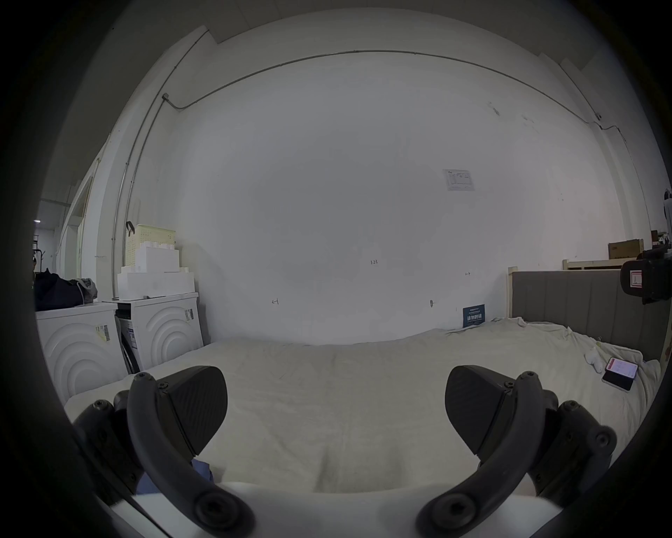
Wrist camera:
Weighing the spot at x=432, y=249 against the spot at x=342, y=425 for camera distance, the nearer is the spot at x=342, y=425.
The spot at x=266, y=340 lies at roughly 124.7 centimetres from the camera.
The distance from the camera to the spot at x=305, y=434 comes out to 38.4 centimetres.
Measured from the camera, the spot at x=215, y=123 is 136.4 centimetres away.
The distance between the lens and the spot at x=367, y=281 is 118.0 centimetres.
